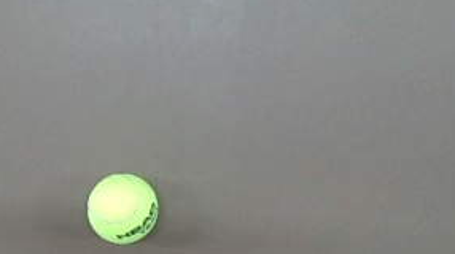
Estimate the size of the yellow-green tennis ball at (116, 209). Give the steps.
Actual size ≈ 6.5 cm
Edges: (88, 209), (158, 209)
Apparent size = 158 − 88 = 70 px
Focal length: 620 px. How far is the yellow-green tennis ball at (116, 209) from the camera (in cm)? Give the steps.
Depth = focal length × actual size ÷ apparent size = 620 × 6.5 ÷ 70 = 57.6 cm
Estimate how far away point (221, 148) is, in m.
0.60
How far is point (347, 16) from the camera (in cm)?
58.0
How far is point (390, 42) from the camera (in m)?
0.58
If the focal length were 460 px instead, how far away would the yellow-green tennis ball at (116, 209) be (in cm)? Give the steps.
Depth = focal length × actual size ÷ apparent size = 460 × 6.5 ÷ 70 = 42.7 cm
